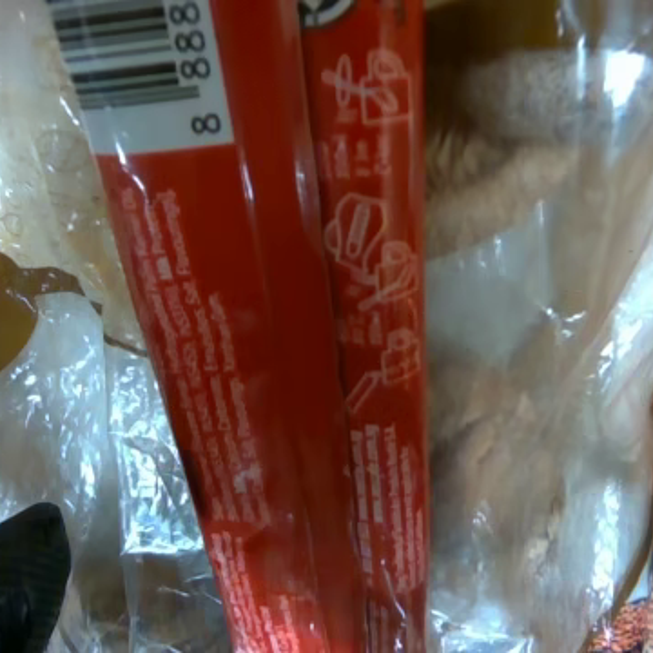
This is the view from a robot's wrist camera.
Q: To crop this photo so the red strip at x=287, y=399 is cut out but the barcode at x=124, y=46 stays in, which side should be trimmed: right or left?
A: Right
Q: Moving rightward in the image from the red strip at x=287, y=399, is the gripper heading away from or toward the barcode at x=124, y=46?
A: Away from
Q: Cropping slivers off the image's lower edge, which object is lost sooner, the red strip at x=287, y=399 or the barcode at x=124, y=46?
A: The red strip
